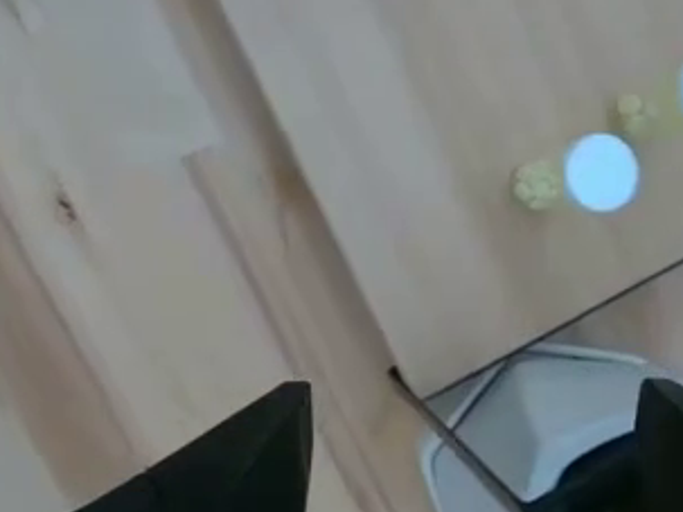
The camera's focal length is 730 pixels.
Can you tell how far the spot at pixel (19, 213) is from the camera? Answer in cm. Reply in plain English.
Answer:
The estimated depth of the spot at pixel (19, 213) from the camera is 32.6 centimetres.
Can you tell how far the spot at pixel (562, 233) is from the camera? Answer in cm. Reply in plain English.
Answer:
The estimated depth of the spot at pixel (562, 233) from the camera is 30.8 centimetres.
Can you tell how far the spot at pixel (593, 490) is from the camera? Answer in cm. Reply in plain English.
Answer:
The estimated depth of the spot at pixel (593, 490) from the camera is 20.7 centimetres.
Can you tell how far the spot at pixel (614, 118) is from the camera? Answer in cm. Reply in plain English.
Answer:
The estimated depth of the spot at pixel (614, 118) from the camera is 31.0 centimetres.
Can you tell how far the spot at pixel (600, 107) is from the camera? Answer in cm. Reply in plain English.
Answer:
The estimated depth of the spot at pixel (600, 107) from the camera is 30.9 centimetres.
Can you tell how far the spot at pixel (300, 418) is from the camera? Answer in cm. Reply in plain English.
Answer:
The estimated depth of the spot at pixel (300, 418) from the camera is 9.5 centimetres.
